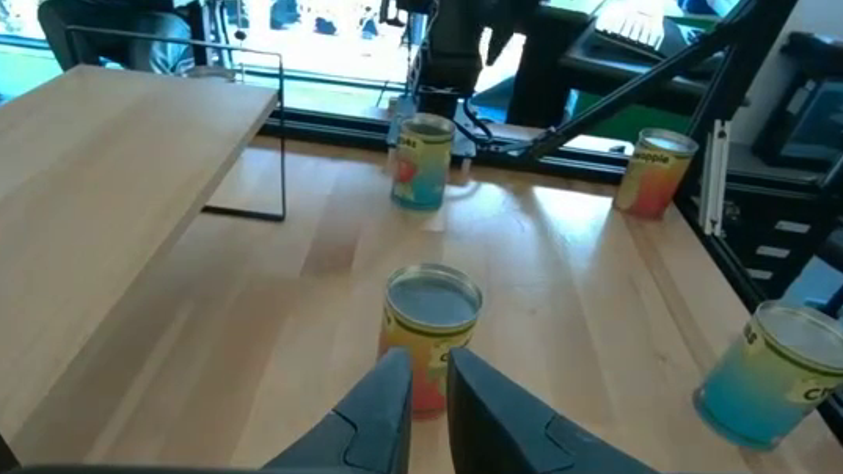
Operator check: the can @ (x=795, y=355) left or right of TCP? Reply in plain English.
Pretty sure it's right.
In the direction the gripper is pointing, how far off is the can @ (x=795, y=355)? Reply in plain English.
Close to 0.208 m.
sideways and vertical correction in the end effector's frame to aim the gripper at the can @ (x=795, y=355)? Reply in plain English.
You'd move 0.271 m right and 0.108 m down.
